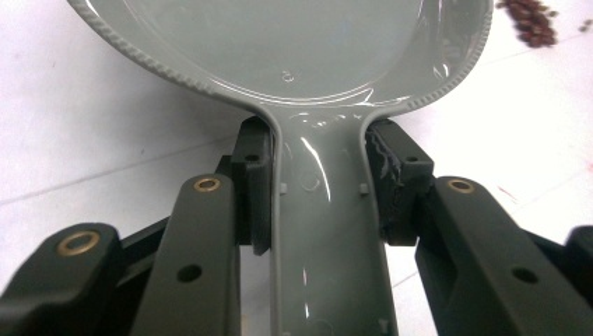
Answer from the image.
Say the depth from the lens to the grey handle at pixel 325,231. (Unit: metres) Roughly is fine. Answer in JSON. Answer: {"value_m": 0.09}
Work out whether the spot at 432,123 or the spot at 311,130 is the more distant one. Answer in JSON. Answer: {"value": "spot at 432,123"}
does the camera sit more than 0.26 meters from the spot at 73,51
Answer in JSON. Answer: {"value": false}
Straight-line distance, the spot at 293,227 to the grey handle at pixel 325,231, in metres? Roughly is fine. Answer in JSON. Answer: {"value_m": 0.01}
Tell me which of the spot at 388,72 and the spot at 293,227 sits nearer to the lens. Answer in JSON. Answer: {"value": "spot at 293,227"}
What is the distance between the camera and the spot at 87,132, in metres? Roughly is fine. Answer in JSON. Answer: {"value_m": 0.13}
